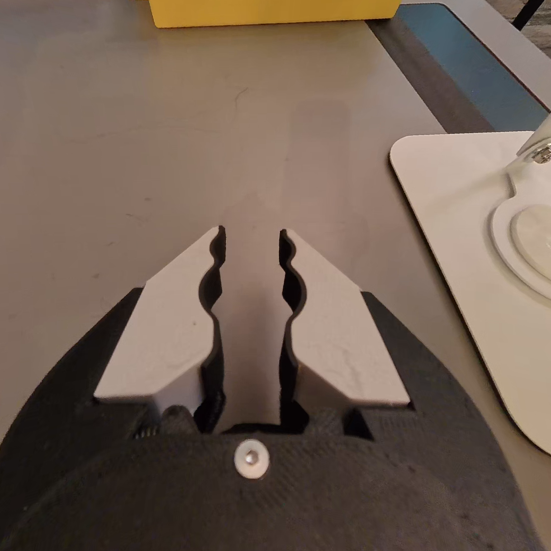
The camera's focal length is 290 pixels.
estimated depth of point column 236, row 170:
210 mm
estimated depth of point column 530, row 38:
1796 mm
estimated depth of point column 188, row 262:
104 mm
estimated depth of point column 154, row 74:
241 mm
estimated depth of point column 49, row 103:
210 mm
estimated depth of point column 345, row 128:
245 mm
